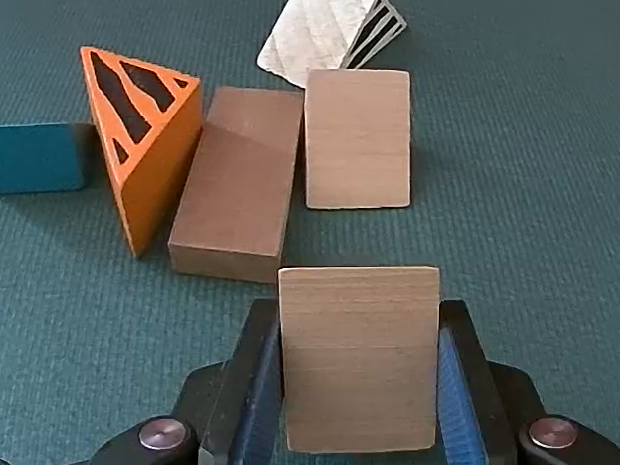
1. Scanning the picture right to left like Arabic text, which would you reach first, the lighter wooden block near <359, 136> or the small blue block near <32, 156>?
the lighter wooden block
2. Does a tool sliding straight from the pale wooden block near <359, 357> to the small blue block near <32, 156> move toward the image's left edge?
yes
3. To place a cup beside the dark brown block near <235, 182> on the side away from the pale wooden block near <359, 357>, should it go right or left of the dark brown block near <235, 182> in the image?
left
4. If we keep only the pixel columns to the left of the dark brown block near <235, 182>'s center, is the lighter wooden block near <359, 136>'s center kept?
no
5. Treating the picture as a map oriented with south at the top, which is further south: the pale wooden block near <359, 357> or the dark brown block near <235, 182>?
the dark brown block
